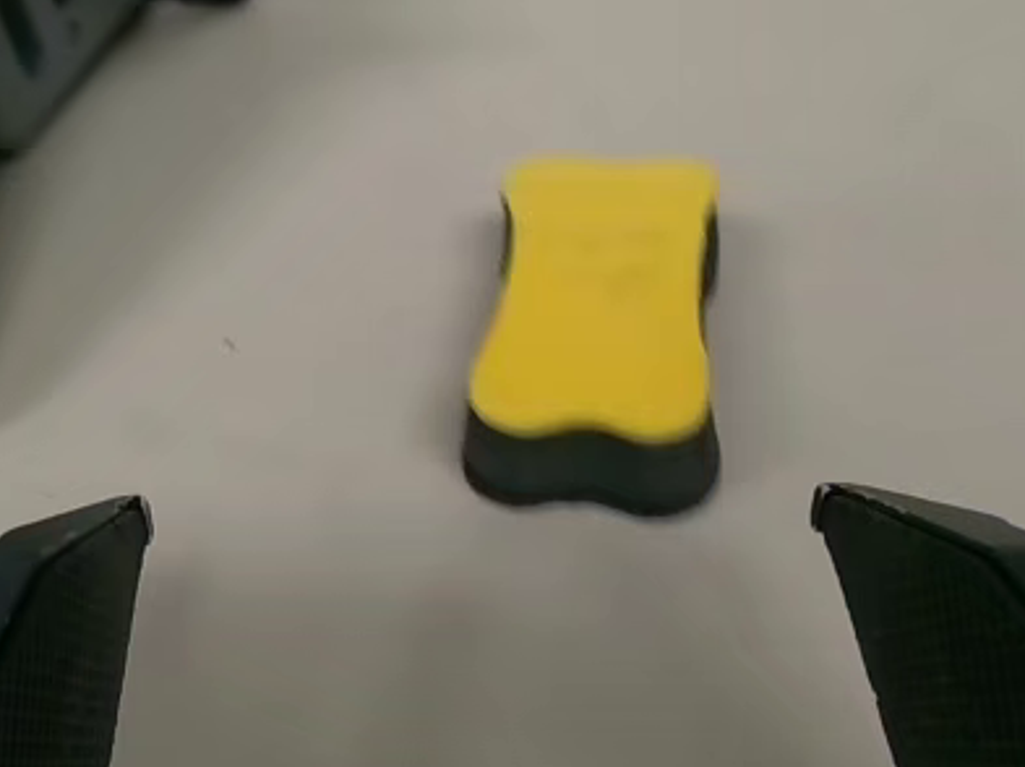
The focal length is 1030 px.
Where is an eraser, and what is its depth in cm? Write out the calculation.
Location: (593, 335)
Opposite edges: (483, 337), (705, 337)
Size in pixels = 705 − 483 = 222 px
Real size ≈ 3.1 cm
Distance = focal length × real size ÷ size in pixels = 1030 × 3.1 ÷ 222 = 14.4 cm
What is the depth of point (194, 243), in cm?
18.7
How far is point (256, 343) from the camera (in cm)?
17.1
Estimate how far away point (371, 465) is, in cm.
15.3
